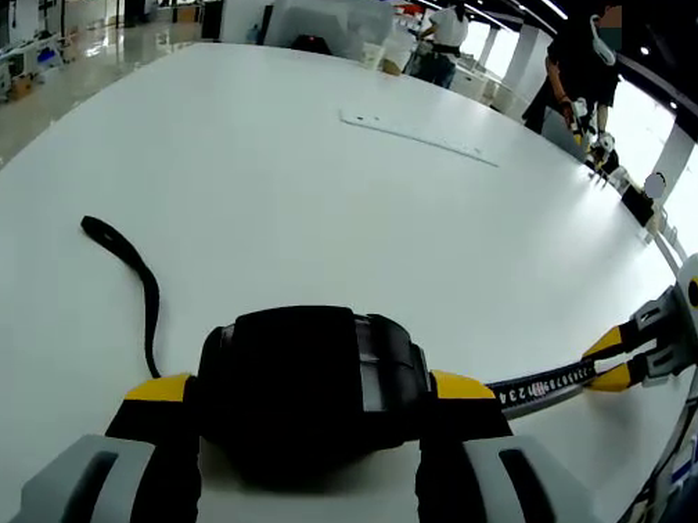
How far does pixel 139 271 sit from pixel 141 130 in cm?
23.1

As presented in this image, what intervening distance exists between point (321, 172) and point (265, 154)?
65mm

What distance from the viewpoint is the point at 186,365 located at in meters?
0.134

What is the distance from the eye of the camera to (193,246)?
0.186 metres

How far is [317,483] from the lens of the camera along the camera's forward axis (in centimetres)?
11.6

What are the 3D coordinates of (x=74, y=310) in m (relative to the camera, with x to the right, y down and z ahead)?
(-0.172, 0.036, 0.122)

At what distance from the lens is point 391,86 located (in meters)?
0.653

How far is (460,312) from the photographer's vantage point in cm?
21.6

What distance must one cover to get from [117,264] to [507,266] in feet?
1.133

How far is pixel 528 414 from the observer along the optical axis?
0.168 m

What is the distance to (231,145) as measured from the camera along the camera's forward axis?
0.281 meters

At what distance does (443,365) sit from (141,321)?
0.632 feet

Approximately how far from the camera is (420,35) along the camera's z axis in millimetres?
2155

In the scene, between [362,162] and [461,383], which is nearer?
[461,383]

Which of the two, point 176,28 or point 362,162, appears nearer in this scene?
point 362,162

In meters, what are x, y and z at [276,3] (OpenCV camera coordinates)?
(-0.230, -0.913, 0.708)

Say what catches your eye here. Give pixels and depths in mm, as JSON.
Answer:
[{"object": "case", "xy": [312, 382], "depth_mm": 73}]

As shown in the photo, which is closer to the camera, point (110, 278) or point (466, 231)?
point (110, 278)
